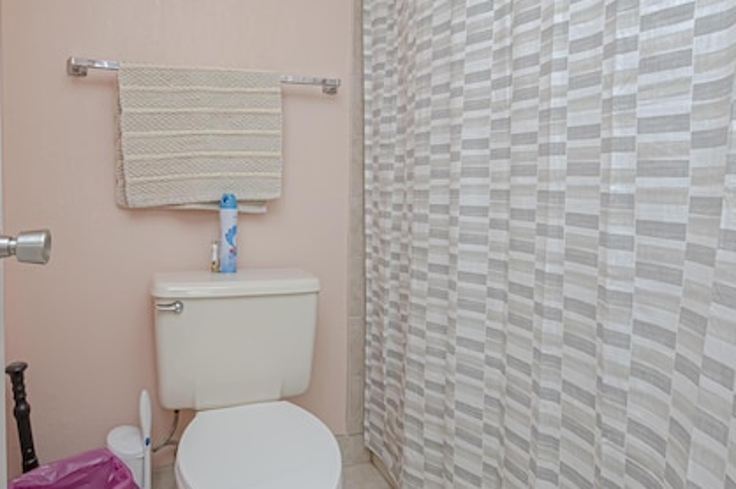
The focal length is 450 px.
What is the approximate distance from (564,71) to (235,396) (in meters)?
1.12

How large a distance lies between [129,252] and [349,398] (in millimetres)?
916

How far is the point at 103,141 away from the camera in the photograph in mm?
1247

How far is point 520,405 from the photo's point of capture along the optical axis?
1000mm

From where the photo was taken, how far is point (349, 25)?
1.51 m

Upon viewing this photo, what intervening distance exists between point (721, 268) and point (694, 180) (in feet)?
0.42

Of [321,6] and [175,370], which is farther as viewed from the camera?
[321,6]

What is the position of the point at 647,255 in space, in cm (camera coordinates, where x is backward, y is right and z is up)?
(-72, 41, -1)

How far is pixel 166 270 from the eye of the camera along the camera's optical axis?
1368mm

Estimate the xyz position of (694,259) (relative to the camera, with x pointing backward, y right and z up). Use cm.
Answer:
(-67, 44, -2)

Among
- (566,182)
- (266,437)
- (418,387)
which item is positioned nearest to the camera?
(566,182)

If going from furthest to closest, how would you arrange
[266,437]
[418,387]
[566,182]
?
[418,387]
[266,437]
[566,182]

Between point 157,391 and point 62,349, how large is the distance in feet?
1.01

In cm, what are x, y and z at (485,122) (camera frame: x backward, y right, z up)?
(-104, 26, 29)

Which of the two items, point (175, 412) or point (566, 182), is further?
point (175, 412)

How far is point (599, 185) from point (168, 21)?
1.25 m

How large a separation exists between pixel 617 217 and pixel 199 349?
1.02 meters

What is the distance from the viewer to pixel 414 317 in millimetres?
1302

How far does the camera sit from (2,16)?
108 centimetres

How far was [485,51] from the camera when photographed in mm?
1015

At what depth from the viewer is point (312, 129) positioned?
59.2 inches

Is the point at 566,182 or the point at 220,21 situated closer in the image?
the point at 566,182

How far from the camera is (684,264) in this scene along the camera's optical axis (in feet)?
2.25
